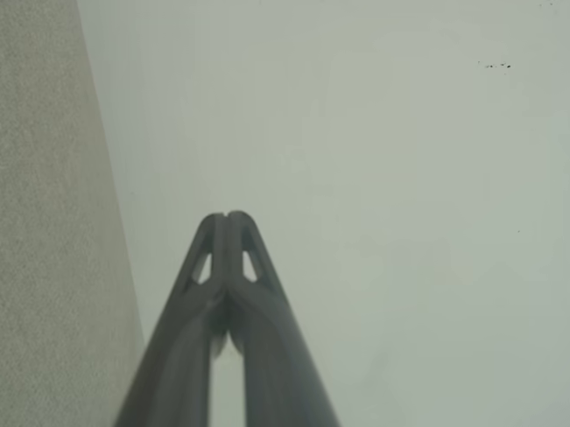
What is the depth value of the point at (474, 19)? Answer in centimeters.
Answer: 58.2 centimeters.
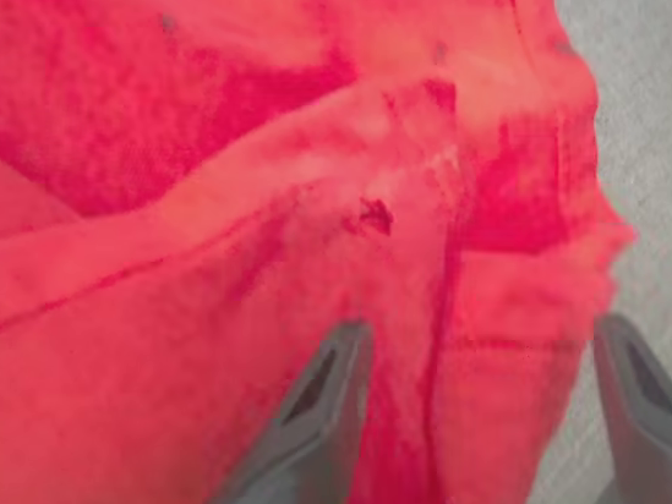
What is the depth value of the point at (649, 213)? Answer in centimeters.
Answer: 17.3 centimeters.
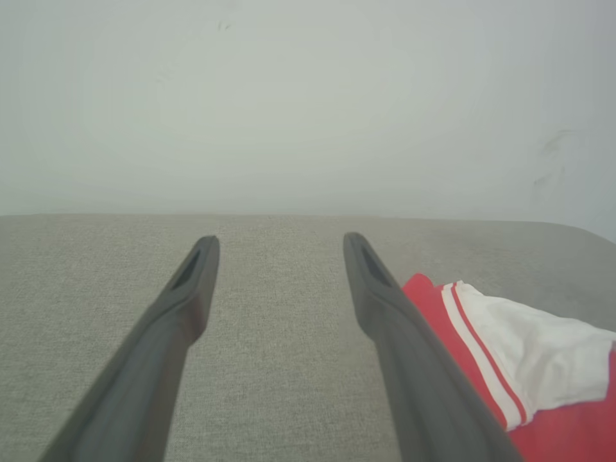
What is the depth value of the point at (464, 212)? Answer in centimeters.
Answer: 76.6 centimeters.
